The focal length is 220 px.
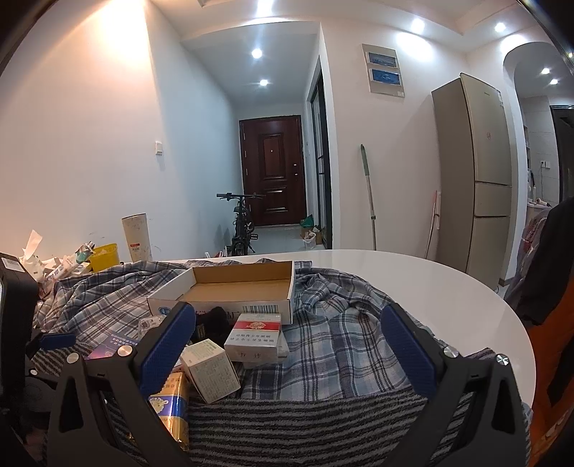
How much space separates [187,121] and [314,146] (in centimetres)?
199.2

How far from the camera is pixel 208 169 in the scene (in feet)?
7.751

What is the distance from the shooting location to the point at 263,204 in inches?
170.52

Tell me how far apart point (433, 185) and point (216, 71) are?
281.6 centimetres

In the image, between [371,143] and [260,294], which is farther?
[371,143]

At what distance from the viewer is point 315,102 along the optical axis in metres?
2.678

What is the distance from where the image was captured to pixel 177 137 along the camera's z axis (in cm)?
155.3

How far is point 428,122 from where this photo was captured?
1.406 metres

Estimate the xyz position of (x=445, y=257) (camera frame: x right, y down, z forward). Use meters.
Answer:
(1.380, 0.152, 1.543)

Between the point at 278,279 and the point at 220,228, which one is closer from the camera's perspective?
the point at 278,279

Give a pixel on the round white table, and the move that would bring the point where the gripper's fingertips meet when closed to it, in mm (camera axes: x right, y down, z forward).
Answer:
(430, 287), offset (304, 63, 256)

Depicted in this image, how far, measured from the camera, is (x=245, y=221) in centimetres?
272.9

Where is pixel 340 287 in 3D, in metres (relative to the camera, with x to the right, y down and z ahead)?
(0.099, 0.085, 0.385)

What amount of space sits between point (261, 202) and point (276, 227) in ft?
1.931

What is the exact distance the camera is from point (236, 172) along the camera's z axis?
12.168 feet

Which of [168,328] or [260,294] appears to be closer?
[168,328]

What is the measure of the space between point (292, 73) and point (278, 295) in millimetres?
3152

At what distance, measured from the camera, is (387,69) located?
1.287m
